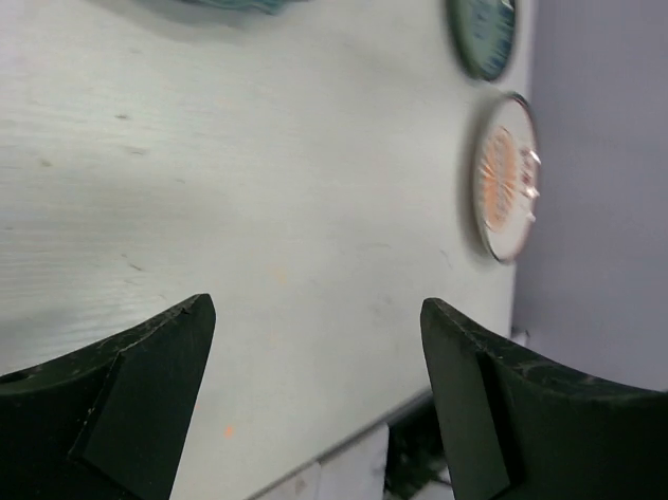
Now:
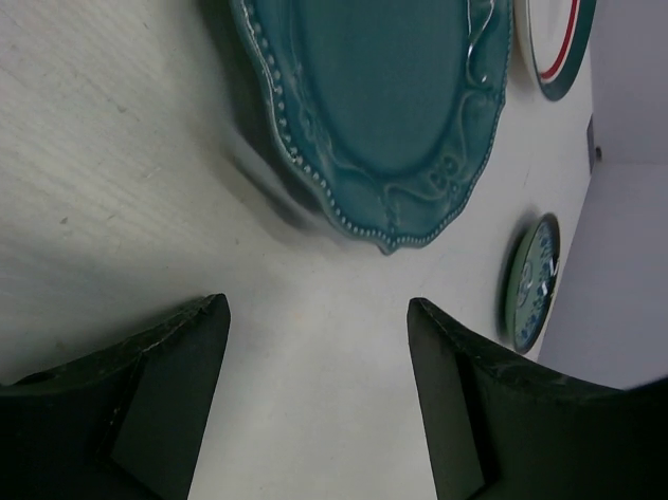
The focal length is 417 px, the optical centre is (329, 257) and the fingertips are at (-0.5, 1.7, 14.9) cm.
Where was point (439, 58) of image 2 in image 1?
out of view
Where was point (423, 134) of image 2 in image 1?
out of view
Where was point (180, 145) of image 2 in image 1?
out of view
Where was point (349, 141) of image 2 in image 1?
out of view
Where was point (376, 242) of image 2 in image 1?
[252, 5]
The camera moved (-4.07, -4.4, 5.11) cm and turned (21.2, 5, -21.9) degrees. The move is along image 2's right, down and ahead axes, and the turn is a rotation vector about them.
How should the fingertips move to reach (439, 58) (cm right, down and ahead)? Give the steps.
Same point in image 1: out of view, so can't triangulate
Estimated depth: about 22.5 cm
Right of the camera: about 6.0 cm
Down from the camera: about -10.9 cm
From the fingertips = (right, down, depth) - fingertips = (6.0, -10.9, 22.5) - (-0.5, 1.7, 14.9) = (6.5, -12.6, 7.6) cm
Between the fingers? no
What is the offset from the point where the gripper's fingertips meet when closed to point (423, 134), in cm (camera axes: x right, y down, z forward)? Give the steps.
Same point in image 1: out of view, so can't triangulate
Estimated depth: about 22.7 cm
Right of the camera = (x - centre x) * depth / focal length = (423 - 329) * 22.7 / 417 = 5.1 cm
Down from the camera = (y - centre y) * depth / focal length = (134 - 257) * 22.7 / 417 = -6.7 cm
From the fingertips = (right, down, depth) - fingertips = (5.1, -6.7, 22.7) - (-0.5, 1.7, 14.9) = (5.6, -8.4, 7.8) cm
Between the fingers? no
